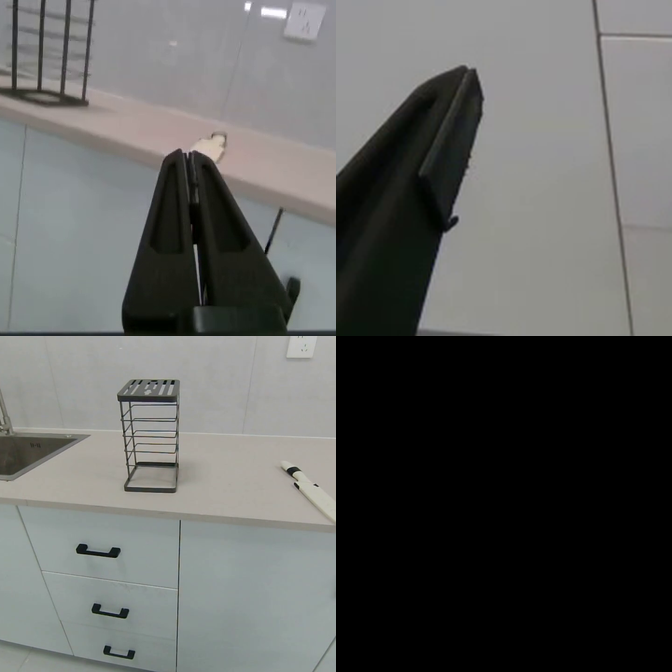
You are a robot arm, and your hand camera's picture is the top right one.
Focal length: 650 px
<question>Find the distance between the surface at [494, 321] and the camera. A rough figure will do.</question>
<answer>Around 31 inches.</answer>
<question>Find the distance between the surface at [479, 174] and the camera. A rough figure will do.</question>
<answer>Around 25 inches.</answer>
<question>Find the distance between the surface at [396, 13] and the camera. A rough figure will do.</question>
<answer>Around 21 inches.</answer>
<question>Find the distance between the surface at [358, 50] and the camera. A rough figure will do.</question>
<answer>Around 22 inches.</answer>
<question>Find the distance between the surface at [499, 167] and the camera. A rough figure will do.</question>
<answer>Around 24 inches.</answer>
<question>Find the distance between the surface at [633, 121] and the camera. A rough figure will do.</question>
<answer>Around 21 inches.</answer>
